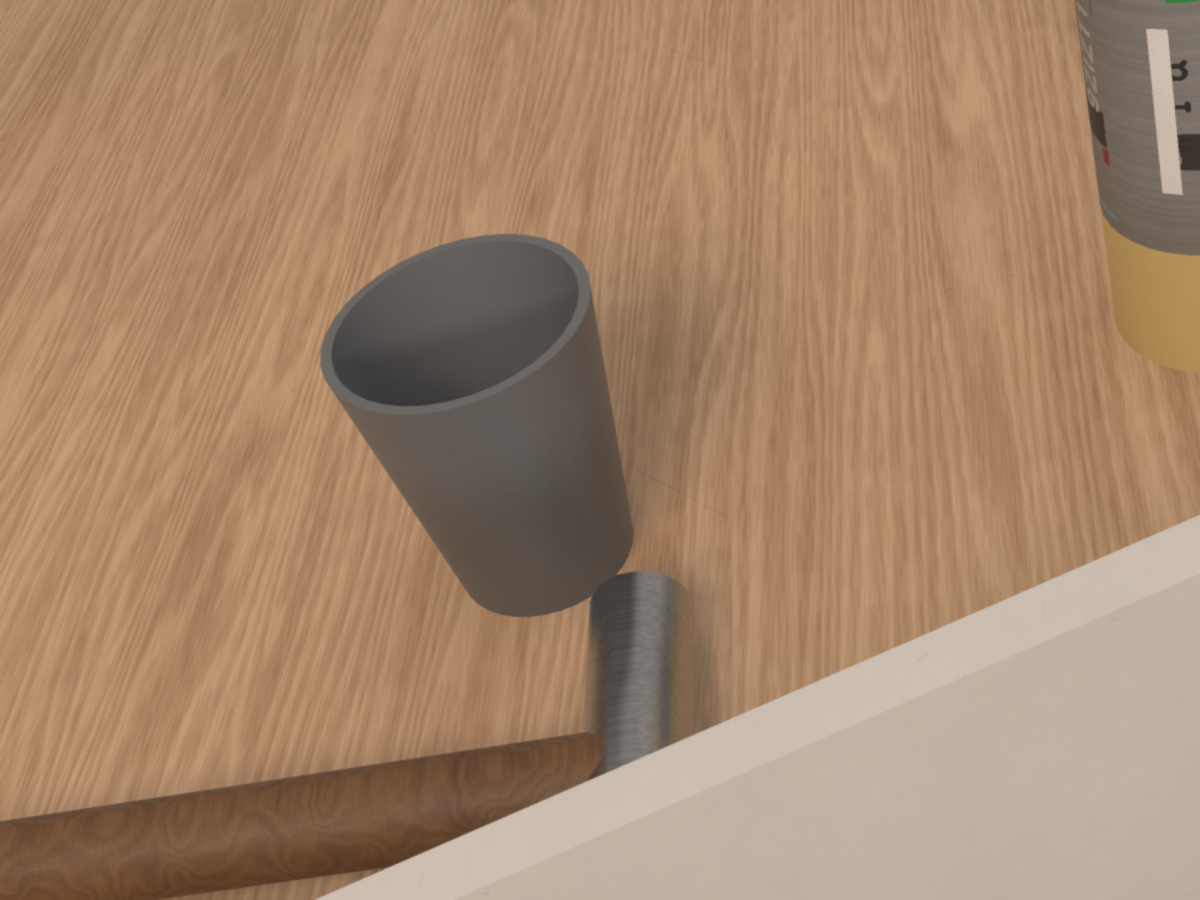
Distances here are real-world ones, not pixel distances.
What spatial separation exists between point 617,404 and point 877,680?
0.274 meters

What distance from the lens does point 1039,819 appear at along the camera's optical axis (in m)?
0.335

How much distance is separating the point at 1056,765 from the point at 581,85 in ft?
1.476

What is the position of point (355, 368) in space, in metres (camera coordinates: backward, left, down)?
(-0.502, 0.063, -0.021)

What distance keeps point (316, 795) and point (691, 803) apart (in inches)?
6.86

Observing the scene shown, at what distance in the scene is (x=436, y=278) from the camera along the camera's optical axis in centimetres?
51.5

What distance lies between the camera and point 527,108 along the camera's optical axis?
725 mm

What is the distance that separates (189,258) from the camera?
710 mm

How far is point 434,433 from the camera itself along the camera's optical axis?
0.466m

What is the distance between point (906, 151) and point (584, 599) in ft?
0.687

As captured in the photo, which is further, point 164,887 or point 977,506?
point 977,506

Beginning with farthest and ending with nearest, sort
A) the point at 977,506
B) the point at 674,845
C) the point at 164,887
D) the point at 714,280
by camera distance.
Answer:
the point at 714,280
the point at 977,506
the point at 164,887
the point at 674,845

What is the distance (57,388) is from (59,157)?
168 millimetres

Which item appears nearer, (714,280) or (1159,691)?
(1159,691)

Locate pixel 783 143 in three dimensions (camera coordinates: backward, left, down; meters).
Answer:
(-0.661, -0.062, -0.104)

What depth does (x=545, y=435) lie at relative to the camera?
0.476 meters

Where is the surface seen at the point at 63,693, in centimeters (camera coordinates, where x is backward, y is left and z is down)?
(-54.9, 15.2, 6.9)

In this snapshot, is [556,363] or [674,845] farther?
[556,363]

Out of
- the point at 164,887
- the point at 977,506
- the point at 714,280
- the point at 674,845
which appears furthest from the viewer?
the point at 714,280

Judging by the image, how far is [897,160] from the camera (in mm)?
635

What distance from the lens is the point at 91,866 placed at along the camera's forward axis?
18.36 inches

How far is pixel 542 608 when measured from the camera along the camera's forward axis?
518mm

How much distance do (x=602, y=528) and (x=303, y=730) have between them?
3.75 inches
